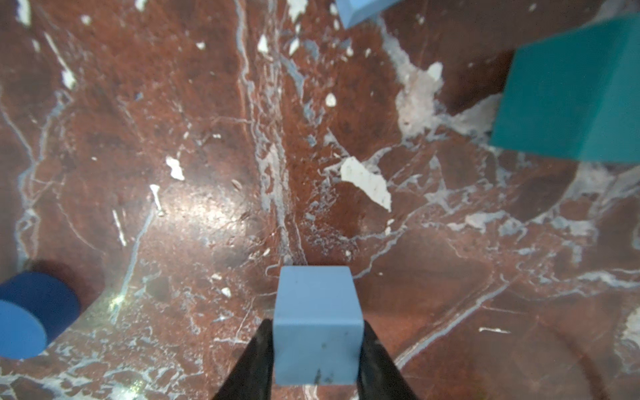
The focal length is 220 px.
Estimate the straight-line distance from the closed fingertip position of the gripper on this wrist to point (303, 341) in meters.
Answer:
0.019

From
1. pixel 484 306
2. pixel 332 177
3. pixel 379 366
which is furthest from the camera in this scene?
pixel 484 306

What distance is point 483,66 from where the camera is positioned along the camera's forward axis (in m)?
0.078

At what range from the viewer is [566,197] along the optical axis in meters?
0.095

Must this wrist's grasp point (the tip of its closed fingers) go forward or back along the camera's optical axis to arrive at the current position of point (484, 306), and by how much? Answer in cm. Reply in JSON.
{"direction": "forward", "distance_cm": 1.9}

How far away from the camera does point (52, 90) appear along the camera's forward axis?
0.248 feet

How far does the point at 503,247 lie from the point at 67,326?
0.199 m

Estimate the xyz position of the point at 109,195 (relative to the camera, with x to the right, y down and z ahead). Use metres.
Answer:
(-0.079, -0.002, 0.088)

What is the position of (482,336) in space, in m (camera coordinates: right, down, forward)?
(0.091, 0.067, 0.120)

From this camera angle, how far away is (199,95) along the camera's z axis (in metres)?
0.078

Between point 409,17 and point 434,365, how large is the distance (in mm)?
155

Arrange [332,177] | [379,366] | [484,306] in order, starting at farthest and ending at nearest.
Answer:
[484,306] → [332,177] → [379,366]

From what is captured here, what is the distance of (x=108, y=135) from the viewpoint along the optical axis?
0.081 metres

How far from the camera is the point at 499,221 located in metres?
0.098

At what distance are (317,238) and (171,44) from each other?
0.270ft

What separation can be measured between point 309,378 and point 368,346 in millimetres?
25

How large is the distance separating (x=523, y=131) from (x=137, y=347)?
185 millimetres

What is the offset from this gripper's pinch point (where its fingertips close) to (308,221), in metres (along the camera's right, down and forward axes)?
(0.000, -0.043, 0.000)

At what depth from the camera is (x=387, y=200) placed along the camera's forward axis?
93 millimetres

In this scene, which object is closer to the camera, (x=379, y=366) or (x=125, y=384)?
(x=379, y=366)

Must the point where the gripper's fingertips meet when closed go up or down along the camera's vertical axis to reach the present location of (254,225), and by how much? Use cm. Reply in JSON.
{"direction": "up", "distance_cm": 4.1}

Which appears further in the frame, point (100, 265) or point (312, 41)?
point (100, 265)

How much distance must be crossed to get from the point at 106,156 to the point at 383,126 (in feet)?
0.337

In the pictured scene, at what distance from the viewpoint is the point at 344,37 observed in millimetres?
73

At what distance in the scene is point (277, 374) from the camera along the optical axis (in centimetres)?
8.0

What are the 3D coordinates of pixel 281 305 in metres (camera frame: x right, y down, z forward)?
(-0.011, 0.035, 0.080)
